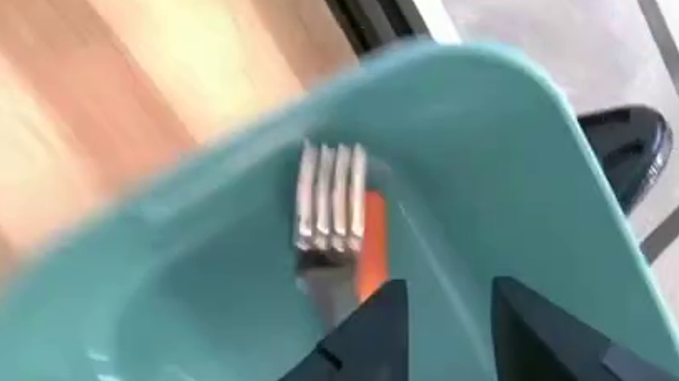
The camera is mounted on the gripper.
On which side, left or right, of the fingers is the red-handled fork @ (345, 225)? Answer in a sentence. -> To line up with the red-handled fork @ (345, 225), the gripper must shift left.
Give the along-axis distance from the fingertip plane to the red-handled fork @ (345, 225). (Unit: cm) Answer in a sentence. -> Depth-wise, along the approach, the red-handled fork @ (345, 225) lies in front of the fingers by 5.8 cm.
